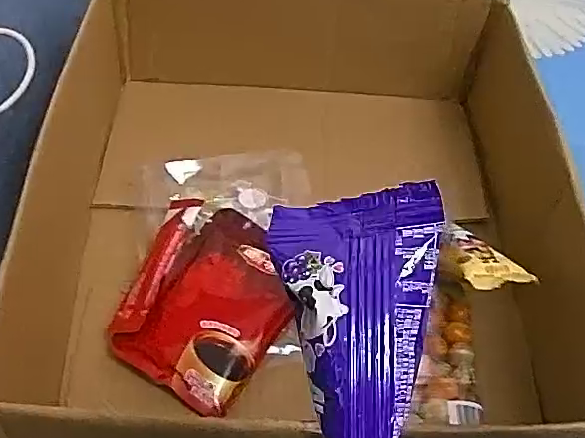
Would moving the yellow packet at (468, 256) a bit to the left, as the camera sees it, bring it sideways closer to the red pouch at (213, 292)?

Yes.

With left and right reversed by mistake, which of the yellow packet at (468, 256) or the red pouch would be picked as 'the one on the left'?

The yellow packet.

